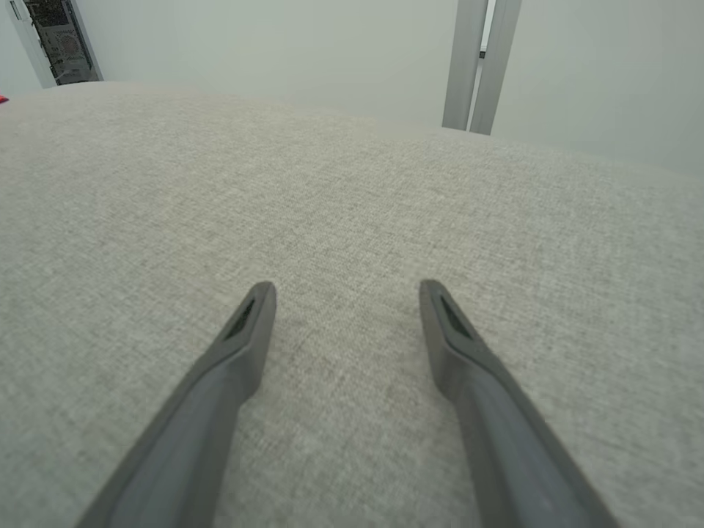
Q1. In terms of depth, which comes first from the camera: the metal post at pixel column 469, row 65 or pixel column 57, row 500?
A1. Pixel column 57, row 500.

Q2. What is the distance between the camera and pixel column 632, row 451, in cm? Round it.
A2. ~8 cm.

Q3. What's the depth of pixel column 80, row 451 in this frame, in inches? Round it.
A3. ~3 in.

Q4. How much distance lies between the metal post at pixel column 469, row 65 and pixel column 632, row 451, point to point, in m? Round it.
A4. ~0.55 m.

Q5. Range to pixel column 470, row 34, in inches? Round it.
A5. ~19 in.

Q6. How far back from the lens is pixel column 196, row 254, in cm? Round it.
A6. ~13 cm.

